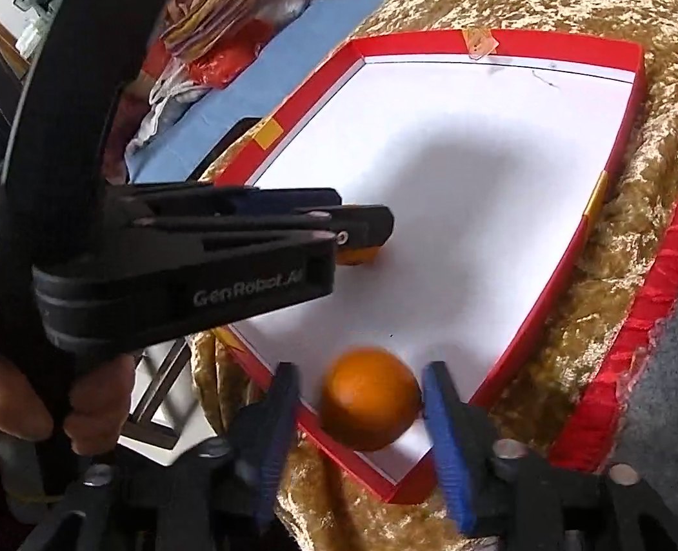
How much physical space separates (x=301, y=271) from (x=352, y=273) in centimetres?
10.3

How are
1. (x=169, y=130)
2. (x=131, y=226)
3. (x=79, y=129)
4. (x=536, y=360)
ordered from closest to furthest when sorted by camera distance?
(x=79, y=129)
(x=131, y=226)
(x=536, y=360)
(x=169, y=130)

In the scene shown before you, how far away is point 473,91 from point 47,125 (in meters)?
0.248

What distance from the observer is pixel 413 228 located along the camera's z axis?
205 millimetres

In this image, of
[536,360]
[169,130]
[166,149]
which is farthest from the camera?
[169,130]

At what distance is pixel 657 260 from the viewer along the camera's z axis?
118 mm

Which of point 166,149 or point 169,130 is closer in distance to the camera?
point 166,149

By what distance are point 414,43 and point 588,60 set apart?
0.481 feet

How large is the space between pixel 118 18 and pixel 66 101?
2.2cm

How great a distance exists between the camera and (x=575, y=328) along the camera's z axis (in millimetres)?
133

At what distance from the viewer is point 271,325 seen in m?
0.226

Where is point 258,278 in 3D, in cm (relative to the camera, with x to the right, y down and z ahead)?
(-2.1, 0.1, 10.1)

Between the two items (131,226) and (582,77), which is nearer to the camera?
(131,226)

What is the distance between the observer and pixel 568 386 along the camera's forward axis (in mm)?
124

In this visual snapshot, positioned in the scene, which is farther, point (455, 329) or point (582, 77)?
point (582, 77)

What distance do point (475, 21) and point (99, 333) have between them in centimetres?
34.8

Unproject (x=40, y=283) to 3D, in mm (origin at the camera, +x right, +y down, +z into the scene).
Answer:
(-68, 2, 72)

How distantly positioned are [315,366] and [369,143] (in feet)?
0.516

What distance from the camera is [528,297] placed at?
15.3cm

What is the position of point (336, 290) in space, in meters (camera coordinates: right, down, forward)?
(-0.001, 0.008, 0.212)

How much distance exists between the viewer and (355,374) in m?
0.107

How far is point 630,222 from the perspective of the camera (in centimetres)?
13.8

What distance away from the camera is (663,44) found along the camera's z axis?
0.161 meters
